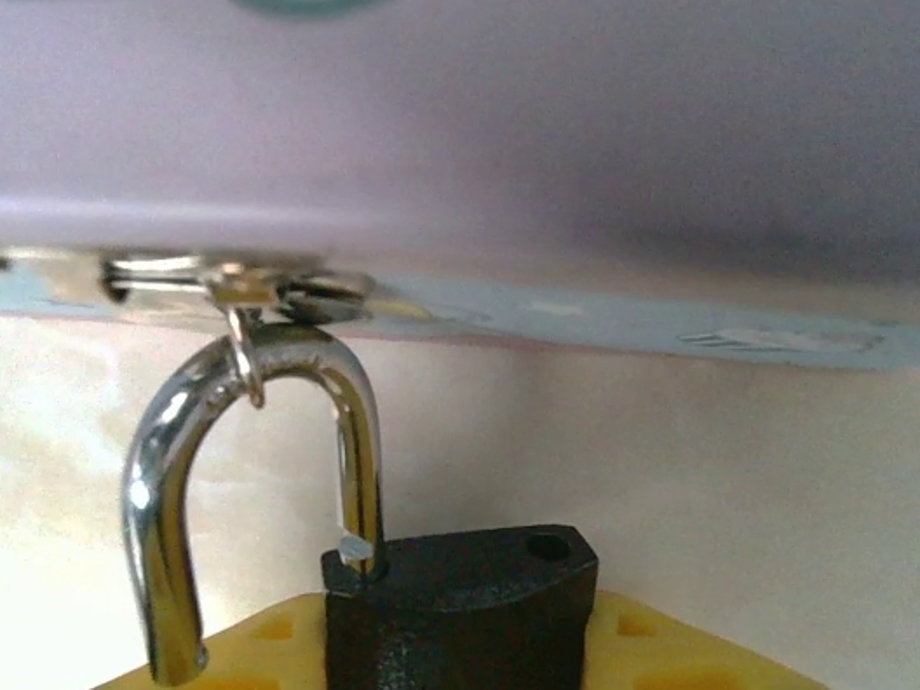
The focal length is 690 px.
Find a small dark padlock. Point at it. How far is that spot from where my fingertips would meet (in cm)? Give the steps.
Where the fingertips would meet: pixel (433, 635), depth ≈ 9.3 cm
Small dark padlock: pixel (453, 652), depth ≈ 7.5 cm
Ahead = object depth - fingertip depth = 7.5 - 9.3 = -1.8 cm
Right of the fingertips ≈ 0.2 cm
Down from the fingertips ≈ -0.5 cm
Distance = √(ahead² + right² + down²) = √((-1.8)² + 0.2² + (-0.5)²) = 1.9 cm
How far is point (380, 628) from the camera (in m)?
0.07
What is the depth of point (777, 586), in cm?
9.4
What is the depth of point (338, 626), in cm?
7.9
